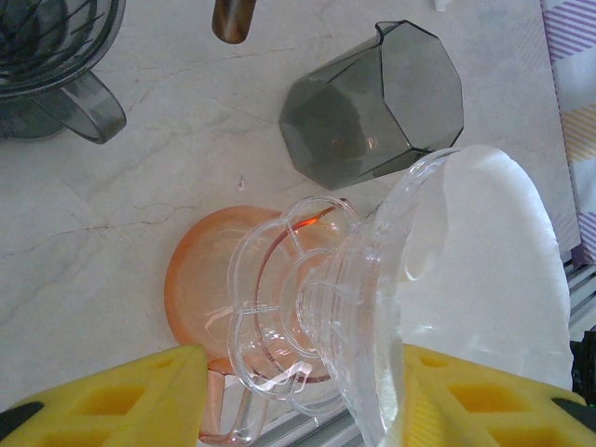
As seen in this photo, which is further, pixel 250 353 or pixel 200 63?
pixel 200 63

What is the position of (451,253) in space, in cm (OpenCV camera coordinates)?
(5.9, 1.1, 13.6)

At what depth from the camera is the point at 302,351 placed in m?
0.155

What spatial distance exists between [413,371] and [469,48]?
0.482 metres

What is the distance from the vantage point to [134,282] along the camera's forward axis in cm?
20.6

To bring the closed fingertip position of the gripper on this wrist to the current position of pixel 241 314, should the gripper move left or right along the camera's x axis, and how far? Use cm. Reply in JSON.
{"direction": "left", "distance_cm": 2.1}

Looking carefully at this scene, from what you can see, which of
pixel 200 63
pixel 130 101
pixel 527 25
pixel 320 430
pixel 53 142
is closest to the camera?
pixel 53 142

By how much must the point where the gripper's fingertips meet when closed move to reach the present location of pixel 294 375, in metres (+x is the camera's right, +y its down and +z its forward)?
(0.000, 0.029, 0.061)

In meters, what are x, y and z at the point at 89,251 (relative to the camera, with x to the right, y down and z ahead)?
(-0.109, 0.015, 0.195)

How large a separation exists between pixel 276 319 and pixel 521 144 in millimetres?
496

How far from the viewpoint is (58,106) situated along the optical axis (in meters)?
0.139

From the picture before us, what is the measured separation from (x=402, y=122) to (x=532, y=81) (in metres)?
0.472

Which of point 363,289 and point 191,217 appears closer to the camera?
point 363,289

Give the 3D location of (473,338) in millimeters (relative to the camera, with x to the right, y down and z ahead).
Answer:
(72, 45, 144)

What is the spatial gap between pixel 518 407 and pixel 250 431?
0.129 meters

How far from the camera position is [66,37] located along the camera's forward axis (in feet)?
0.479

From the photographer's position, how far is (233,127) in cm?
25.1

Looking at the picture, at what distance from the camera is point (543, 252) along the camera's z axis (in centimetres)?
12.9

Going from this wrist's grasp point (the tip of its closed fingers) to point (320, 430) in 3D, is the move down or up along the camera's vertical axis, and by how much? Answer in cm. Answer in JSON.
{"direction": "down", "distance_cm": 11.7}

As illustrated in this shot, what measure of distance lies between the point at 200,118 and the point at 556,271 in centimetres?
20.7

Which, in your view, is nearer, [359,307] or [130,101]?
[359,307]

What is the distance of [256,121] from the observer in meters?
0.262

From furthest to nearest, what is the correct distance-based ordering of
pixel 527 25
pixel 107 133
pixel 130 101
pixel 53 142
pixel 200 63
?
pixel 527 25, pixel 200 63, pixel 130 101, pixel 53 142, pixel 107 133

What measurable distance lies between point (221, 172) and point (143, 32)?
0.096 metres

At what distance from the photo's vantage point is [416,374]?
7.2 cm

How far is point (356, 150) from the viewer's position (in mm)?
227

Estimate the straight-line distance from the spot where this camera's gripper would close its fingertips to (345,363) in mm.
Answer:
13
